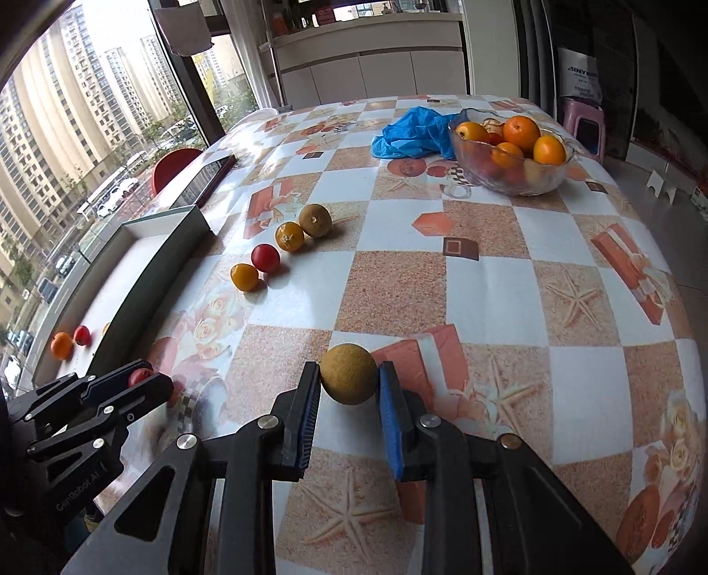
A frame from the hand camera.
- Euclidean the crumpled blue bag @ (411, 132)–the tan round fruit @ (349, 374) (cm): 27.3
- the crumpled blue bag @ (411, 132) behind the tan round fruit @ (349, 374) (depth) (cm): 14.9
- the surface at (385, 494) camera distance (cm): 10.2
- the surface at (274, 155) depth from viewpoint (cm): 36.5
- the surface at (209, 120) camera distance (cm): 104.7
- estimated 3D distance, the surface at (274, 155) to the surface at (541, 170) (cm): 35.9
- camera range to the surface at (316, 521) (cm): 9.8
